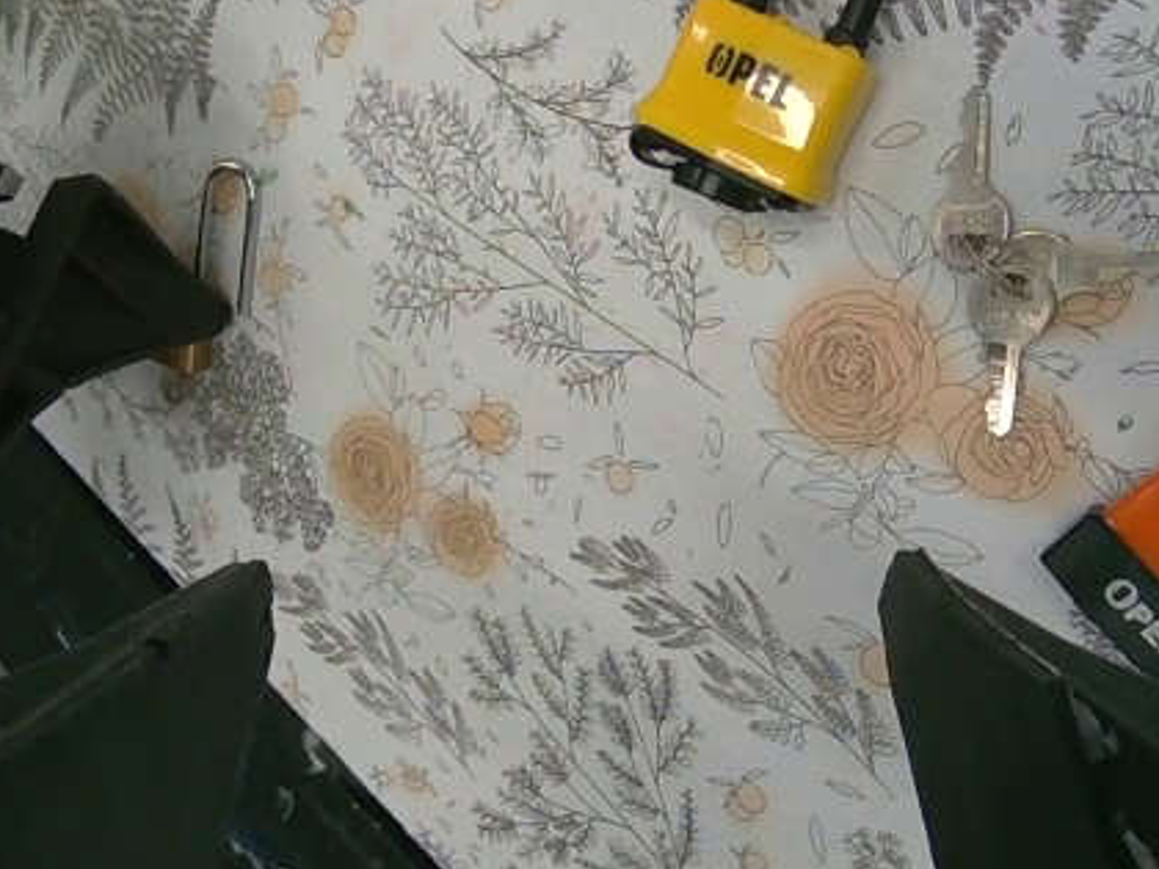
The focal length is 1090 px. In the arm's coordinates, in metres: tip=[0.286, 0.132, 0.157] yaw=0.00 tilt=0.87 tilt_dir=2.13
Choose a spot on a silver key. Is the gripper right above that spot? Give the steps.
Silver key: at (1014, 307)
Where the gripper would land: (894, 438)
Gap right in the picture ~ 0.027 m
Gap up in the picture ~ 0.033 m
Picture right, in the arm's axes = (cos(yaw), sin(yaw)) = (cos(0.00), sin(0.00)) = (1.000, 0.000)
Picture up, in the arm's axes = (-sin(yaw), cos(yaw)) = (0.000, 1.000)
Move = gap right * picture right + gap up * picture up = 0.027 * (1.000, 0.000) + 0.033 * (0.000, 1.000) = (0.027, 0.033) m
Goal = tip + move = (0.286, 0.132) + (0.027, 0.033) = (0.313, 0.165) m
Distance to move = sqrt(0.027**2 + 0.033**2) = 0.043 m
Lined up (within 0.02 m)? 0.043 >= 0.02, so no
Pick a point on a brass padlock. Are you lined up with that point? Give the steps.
Brass padlock: at (186, 362)
Where the gripper would land: (894, 438)
Gap right in the picture ~ -0.261 m
Gap up in the picture ~ 0.006 m
Picture right, in the arm's axes = (cos(yaw), sin(yaw)) = (cos(0.00), sin(0.00)) = (1.000, 0.000)
Picture up, in the arm's axes = (-sin(yaw), cos(yaw)) = (0.000, 1.000)
Move = gap right * picture right + gap up * picture up = -0.261 * (1.000, 0.000) + 0.006 * (0.000, 1.000) = (-0.261, 0.006) m
Goal = tip + move = (0.286, 0.132) + (-0.261, 0.006) = (0.025, 0.138) m
Distance to move = sqrt((-0.261)**2 + 0.006**2) = 0.261 m
Lined up (within 0.02 m)? 0.261 >= 0.02, so no
